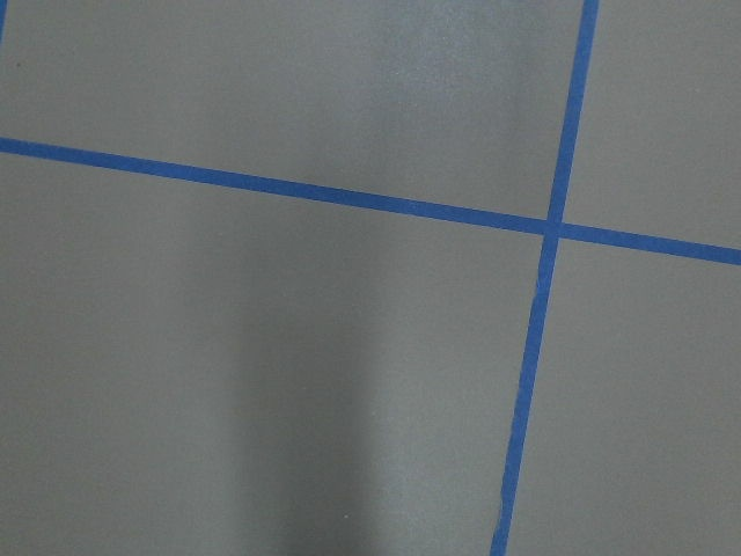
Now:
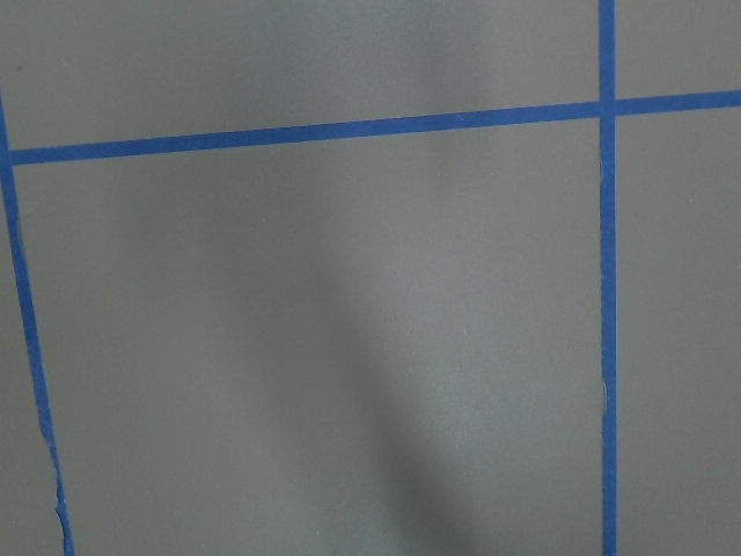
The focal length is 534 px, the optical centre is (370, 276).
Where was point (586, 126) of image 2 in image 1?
[530, 241]
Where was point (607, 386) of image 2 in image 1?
[504, 503]
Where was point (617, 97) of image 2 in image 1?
[564, 221]
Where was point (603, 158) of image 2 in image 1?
[541, 274]
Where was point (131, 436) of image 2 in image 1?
[17, 439]
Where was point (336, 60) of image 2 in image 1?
[309, 126]
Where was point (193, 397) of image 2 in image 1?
[89, 415]
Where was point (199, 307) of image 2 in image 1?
[120, 325]
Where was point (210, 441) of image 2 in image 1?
[93, 465]
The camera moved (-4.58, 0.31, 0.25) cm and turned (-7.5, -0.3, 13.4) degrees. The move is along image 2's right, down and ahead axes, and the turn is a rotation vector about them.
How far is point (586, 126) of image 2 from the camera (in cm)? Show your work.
Match in image 1: (530, 241)
Lens distortion: small
Without the rotation = (530, 241) rotated by (7.5, 0.3, -13.4) degrees = (516, 133)
Disparity in x = 516 - 586 = -70 px
Pixels from centre = 516 - 370 = 146 px
Depth = (focal length * move right - pixels from centre * move ahead) / disparity = (534 * (-4.58) - 146 * 0.25) / (-70) = (-2445.72 - 36.5) / (-70) = -2482.22 / (-70) = 35.5 cm
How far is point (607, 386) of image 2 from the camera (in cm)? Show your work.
Match in image 1: (504, 503)
Lens distortion: small
Without the rotation = (504, 503) rotated by (7.5, 0.3, -13.4) degrees = (541, 390)
Disparity in x = 541 - 607 = -66 px
Pixels from centre = 541 - 370 = 171 px
Depth = (focal length * move right - pixels from centre * move ahead) / disparity = (534 * (-4.58) - 171 * 0.25) / (-66) = (-2445.72 - 42.75) / (-66) = -2488.47 / (-66) = 37.7 cm
